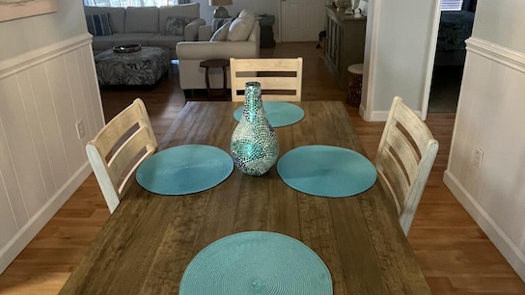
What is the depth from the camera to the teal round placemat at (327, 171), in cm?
132.4
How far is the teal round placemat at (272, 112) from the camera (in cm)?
182.8
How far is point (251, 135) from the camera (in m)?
1.263
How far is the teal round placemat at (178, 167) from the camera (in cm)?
136.1
